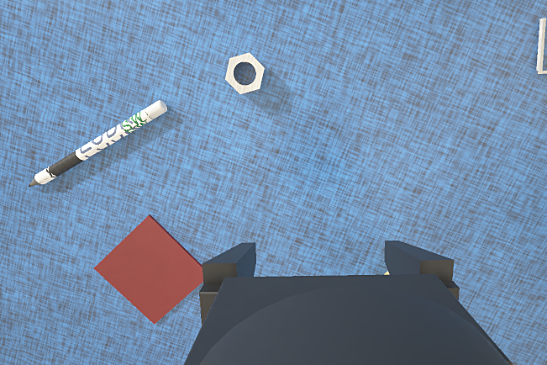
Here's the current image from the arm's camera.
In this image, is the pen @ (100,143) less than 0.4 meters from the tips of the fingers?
Yes

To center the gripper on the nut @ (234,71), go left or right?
Left

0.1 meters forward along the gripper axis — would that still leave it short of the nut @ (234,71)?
No

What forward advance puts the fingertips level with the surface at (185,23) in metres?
0.096 meters

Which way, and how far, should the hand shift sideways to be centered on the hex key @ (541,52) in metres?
Right by 0.163 meters

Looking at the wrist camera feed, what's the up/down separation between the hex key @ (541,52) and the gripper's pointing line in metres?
Up by 0.115 meters

